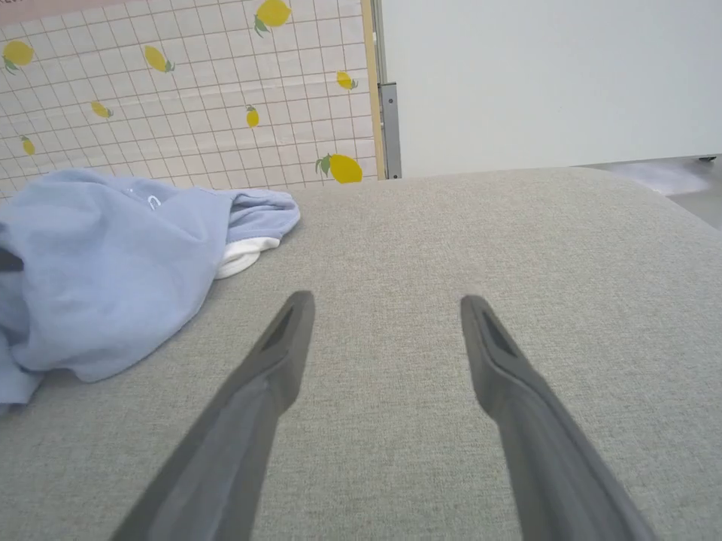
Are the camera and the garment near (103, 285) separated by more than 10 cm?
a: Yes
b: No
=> a
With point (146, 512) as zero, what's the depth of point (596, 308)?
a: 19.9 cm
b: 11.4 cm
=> a
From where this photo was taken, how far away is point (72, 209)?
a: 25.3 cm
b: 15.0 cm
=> a
